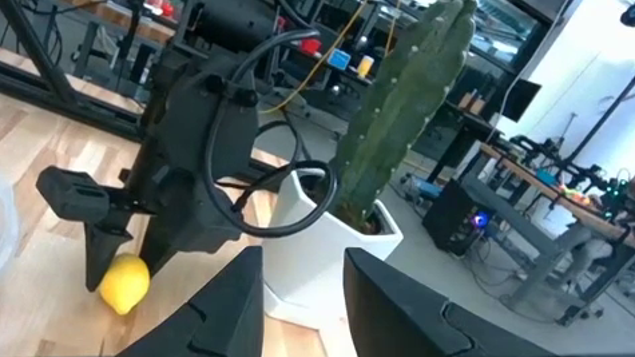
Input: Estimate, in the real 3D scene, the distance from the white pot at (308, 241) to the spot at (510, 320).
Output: approx 3.06 m
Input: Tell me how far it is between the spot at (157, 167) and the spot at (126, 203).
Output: ~0.04 m
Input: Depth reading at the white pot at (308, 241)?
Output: The depth is 0.44 m.
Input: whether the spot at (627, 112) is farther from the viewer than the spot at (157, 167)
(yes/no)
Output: Yes
